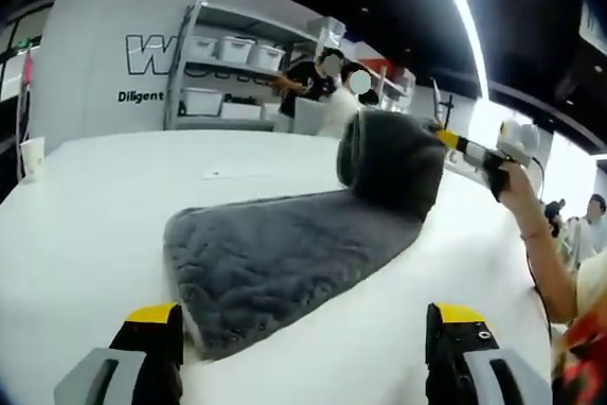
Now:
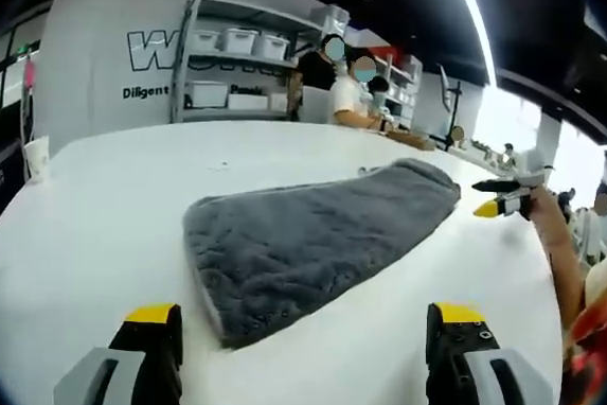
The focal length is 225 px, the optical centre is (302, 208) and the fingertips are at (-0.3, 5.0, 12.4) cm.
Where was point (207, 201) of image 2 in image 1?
[188, 213]
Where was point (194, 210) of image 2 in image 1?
[174, 222]
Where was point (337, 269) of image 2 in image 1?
[314, 282]
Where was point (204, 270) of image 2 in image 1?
[183, 285]
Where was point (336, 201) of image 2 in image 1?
[315, 214]
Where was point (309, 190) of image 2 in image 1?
[289, 202]
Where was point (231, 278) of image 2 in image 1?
[209, 292]
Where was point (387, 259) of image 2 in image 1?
[364, 271]
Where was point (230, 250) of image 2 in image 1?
[208, 265]
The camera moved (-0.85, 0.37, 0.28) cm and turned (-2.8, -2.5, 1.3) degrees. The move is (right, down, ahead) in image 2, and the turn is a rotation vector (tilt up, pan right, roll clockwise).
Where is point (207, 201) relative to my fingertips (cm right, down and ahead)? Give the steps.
Match in image 1: (188, 213)
Lens distortion: small
With the camera's turn undone = (188, 213) rotated by (2.8, 2.5, -1.3) degrees = (200, 204)
Disparity in x = 200 − 207 = -7 px, too small to triangulate
Depth by eye ≈ 23.5 cm
Right of the camera ≈ -10.6 cm
Down from the camera ≈ -0.8 cm
Offset = (right, down, depth) − fingertips = (-10.6, -0.8, 23.5) − (-0.3, 5.0, 12.4) = (-10.3, -5.8, 11.1) cm
Between the fingers? no
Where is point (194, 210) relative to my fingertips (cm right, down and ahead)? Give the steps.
Match in image 1: (174, 222)
Lens distortion: too large to triangulate
Depth by eye ≈ 21.8 cm
Right of the camera ≈ -11.4 cm
Down from the camera ≈ 0.2 cm
Offset = (right, down, depth) − fingertips = (-11.4, 0.2, 21.8) − (-0.3, 5.0, 12.4) = (-11.1, -4.8, 9.4) cm
Between the fingers? no
